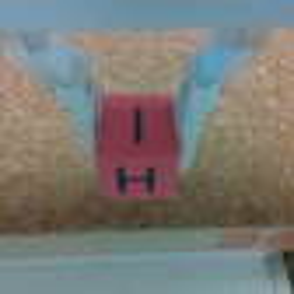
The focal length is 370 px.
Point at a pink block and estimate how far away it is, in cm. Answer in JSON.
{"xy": [138, 145], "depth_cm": 16.3}
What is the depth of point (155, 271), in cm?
29.5
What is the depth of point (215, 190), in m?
0.208
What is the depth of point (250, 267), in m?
0.295
